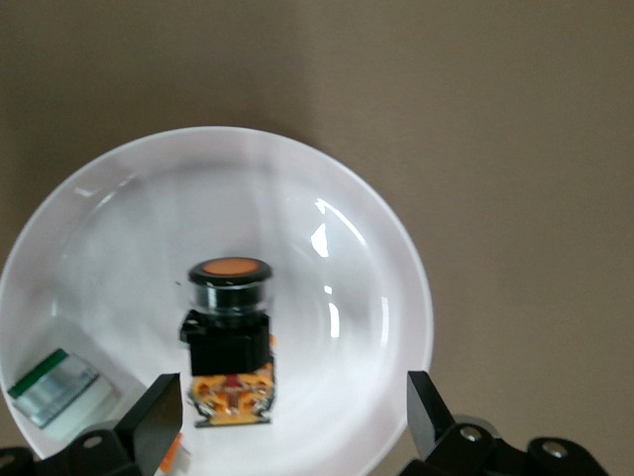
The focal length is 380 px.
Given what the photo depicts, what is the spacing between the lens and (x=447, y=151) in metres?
0.18

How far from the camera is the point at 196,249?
17.5 cm

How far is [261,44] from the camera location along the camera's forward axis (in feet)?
0.55

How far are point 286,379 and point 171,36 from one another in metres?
0.16

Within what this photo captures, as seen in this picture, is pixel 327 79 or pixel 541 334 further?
pixel 541 334

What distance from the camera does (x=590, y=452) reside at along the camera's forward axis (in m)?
0.22

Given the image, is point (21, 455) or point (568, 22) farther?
point (568, 22)

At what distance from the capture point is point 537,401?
210 mm

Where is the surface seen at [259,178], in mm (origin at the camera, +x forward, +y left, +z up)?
(170, 27, 27)

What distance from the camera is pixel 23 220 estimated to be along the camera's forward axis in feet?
0.54

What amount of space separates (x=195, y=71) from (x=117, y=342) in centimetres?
12.7

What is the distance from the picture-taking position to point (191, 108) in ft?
0.55

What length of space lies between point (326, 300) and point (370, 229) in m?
0.04

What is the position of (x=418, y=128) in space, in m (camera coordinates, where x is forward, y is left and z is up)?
(0.180, -0.047, 0.052)

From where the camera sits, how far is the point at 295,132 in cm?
17.4

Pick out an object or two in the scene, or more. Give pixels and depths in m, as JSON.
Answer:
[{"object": "white plate", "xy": [375, 247], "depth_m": 0.179}]

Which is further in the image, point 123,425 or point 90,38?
point 90,38

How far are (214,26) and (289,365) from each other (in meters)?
0.16
